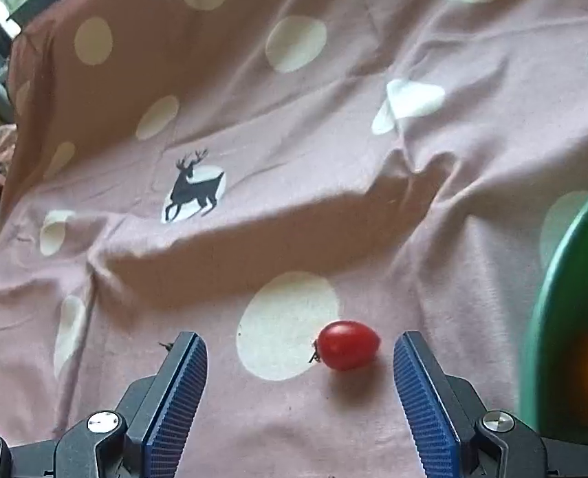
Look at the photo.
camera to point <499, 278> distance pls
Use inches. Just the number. 6.8
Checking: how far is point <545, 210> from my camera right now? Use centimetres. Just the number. 19.5
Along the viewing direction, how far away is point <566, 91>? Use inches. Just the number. 9.8
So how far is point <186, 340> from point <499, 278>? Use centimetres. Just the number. 13.7
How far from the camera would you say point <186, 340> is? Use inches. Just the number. 4.4
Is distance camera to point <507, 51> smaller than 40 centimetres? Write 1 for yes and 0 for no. 1
